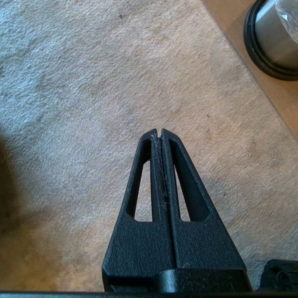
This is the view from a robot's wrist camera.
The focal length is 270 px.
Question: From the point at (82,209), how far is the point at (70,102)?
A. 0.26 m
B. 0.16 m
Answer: A

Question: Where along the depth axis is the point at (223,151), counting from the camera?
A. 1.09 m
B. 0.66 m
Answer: B

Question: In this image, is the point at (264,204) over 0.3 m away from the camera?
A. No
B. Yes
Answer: B

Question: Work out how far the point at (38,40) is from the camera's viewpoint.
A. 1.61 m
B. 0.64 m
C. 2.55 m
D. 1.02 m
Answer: B

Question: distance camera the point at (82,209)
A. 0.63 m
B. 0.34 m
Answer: A

